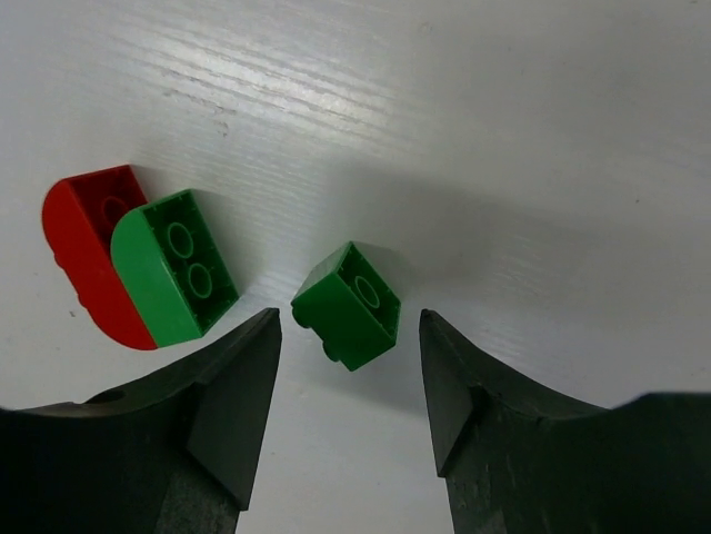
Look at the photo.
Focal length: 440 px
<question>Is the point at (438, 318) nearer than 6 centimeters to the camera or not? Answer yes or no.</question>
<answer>No</answer>
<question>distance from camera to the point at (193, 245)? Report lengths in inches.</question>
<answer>About 6.3 inches.</answer>
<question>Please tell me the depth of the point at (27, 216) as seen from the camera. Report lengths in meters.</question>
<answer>I'd estimate 0.180 meters.</answer>
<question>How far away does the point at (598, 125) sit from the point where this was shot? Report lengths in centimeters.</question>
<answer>That's 14.0 centimeters.</answer>
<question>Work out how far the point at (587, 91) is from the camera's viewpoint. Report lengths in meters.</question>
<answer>0.138 meters from the camera.</answer>
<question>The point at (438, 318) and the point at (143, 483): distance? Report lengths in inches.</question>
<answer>Straight line: 3.5 inches.</answer>
